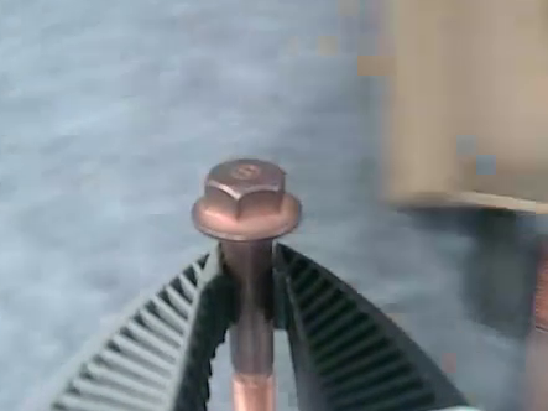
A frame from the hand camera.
From the viewpoint of this photo, the copper bolt at (250, 307) is 12 cm away.
Straight-line distance, the cardboard box at (484, 83) to the copper bolt at (250, 307): 12 cm.
The depth at the cardboard box at (484, 83) is 19 cm.
